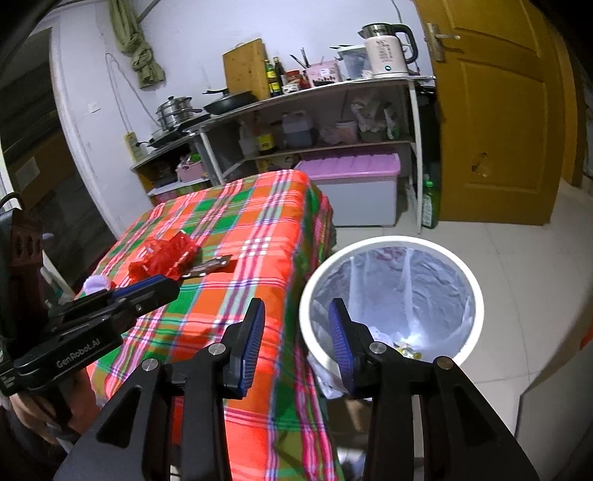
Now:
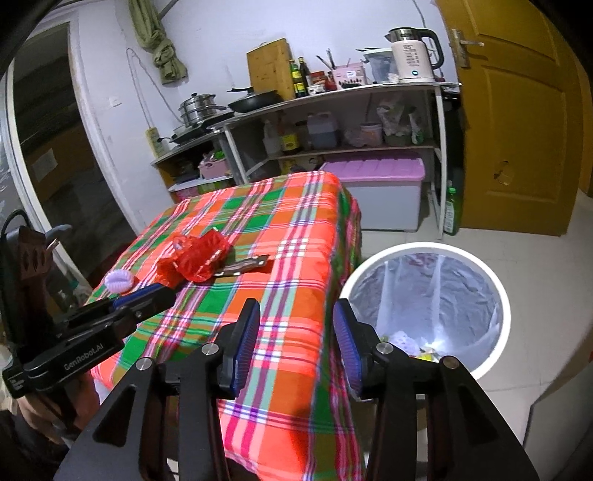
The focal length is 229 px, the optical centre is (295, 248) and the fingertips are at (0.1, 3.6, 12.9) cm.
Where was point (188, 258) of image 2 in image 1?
[158, 261]
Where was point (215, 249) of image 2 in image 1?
[182, 252]
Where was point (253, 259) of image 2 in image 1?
[217, 260]
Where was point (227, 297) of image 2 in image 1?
[193, 297]
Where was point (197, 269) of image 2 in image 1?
[166, 271]
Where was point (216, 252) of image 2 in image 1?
[183, 254]
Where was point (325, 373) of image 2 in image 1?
[287, 370]
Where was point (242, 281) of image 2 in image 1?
[207, 282]
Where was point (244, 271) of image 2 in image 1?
[209, 272]
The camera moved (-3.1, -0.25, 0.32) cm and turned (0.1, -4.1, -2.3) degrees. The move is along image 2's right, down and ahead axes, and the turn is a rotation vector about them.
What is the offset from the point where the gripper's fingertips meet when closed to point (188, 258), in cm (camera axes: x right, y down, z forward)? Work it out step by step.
Match in image 1: (158, 261)
Lens distortion: too large to triangulate
Depth by eye ≈ 33.1 cm
Right of the camera ≈ -16.7 cm
Down from the camera ≈ 1.4 cm
Offset = (right, down, depth) - fingertips = (-16.7, 1.4, 33.1) - (0.1, 3.6, 12.9) = (-16.8, -2.2, 20.2) cm
Is that point where the fingertips would close? no
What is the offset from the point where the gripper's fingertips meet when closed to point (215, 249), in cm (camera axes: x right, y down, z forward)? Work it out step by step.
Match in image 1: (182, 252)
Lens distortion: too large to triangulate
Depth by eye ≈ 36.1 cm
Right of the camera ≈ -13.2 cm
Down from the camera ≈ 0.2 cm
Offset = (right, down, depth) - fingertips = (-13.2, 0.2, 36.1) - (0.1, 3.6, 12.9) = (-13.3, -3.4, 23.2) cm
Is that point where the fingertips would close? no
